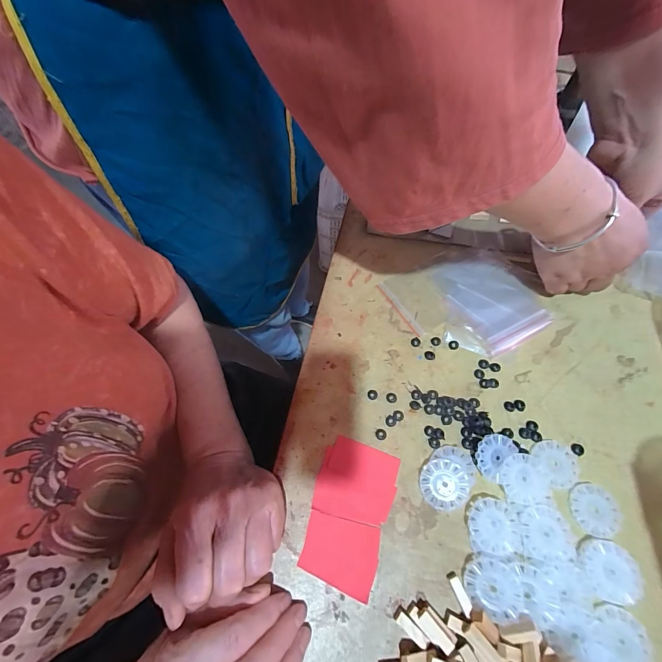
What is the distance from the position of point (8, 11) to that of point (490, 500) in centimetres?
49.3

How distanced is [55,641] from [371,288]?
0.401m

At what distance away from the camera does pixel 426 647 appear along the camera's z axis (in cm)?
22.5

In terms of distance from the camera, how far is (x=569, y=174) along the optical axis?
23.1 centimetres

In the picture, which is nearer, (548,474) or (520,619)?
(520,619)

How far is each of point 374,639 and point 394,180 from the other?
1.068ft

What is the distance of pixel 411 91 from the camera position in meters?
0.148

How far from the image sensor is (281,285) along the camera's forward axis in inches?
23.12

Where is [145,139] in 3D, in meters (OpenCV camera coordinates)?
(-0.161, -0.165, 0.275)

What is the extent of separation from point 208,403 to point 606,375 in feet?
1.331

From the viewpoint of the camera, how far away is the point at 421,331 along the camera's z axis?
348 millimetres

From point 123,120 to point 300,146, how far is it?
18.0 centimetres

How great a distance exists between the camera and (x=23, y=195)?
19.2 centimetres

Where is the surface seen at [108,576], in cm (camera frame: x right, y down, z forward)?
(-18.4, 20.4, 26.4)

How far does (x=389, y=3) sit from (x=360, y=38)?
1.7 centimetres

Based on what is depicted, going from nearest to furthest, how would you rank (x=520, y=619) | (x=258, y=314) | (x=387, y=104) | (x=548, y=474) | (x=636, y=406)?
(x=387, y=104) < (x=520, y=619) < (x=548, y=474) < (x=636, y=406) < (x=258, y=314)

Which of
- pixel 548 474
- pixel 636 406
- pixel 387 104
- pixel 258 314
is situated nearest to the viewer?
pixel 387 104

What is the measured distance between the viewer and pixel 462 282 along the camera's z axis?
1.237 ft

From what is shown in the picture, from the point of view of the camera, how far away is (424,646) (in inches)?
8.85

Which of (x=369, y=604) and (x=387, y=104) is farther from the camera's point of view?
(x=369, y=604)

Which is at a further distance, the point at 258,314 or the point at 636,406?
the point at 258,314

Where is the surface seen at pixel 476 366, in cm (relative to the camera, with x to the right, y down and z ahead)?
(15.1, 3.7, 33.0)

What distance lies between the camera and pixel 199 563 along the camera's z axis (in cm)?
20.5
